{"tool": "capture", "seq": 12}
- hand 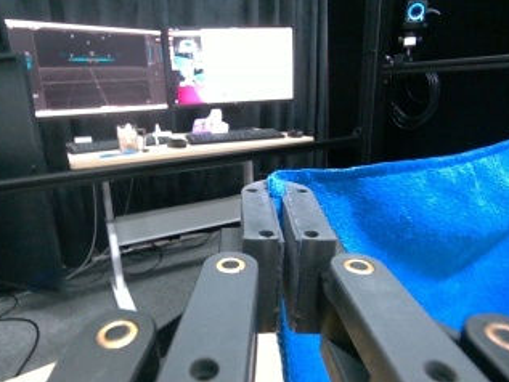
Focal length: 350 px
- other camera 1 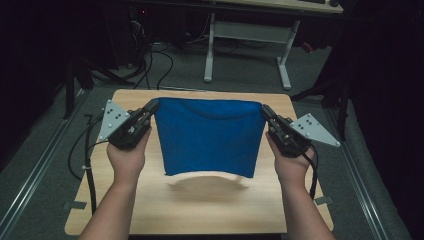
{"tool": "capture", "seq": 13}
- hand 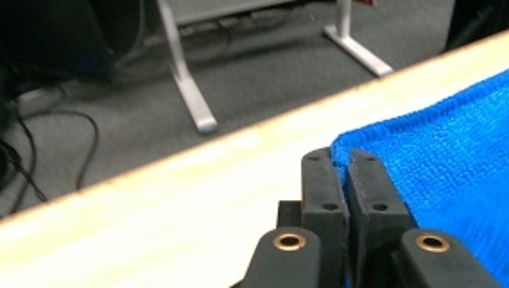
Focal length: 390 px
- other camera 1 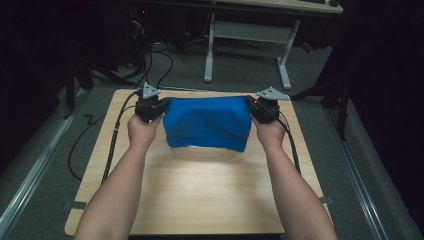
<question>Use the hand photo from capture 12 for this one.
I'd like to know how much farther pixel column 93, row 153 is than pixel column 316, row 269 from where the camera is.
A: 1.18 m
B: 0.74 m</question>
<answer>A</answer>
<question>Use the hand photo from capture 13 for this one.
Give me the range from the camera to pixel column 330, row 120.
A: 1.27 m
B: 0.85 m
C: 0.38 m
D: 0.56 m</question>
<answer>C</answer>
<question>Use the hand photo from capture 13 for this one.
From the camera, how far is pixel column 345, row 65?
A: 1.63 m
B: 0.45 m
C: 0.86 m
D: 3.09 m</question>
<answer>A</answer>
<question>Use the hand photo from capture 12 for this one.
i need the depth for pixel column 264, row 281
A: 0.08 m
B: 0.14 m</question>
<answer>A</answer>
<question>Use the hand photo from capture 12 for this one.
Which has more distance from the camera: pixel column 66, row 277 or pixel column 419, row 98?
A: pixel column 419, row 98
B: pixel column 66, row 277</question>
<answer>B</answer>
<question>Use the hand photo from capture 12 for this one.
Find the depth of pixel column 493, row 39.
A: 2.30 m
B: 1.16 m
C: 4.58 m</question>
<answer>B</answer>
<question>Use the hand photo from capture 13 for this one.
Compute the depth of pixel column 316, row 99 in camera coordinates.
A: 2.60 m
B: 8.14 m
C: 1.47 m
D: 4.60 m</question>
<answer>C</answer>
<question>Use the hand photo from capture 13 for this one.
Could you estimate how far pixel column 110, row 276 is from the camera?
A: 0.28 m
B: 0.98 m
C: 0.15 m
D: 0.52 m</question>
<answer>A</answer>
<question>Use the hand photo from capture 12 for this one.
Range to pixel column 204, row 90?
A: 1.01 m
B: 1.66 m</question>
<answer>B</answer>
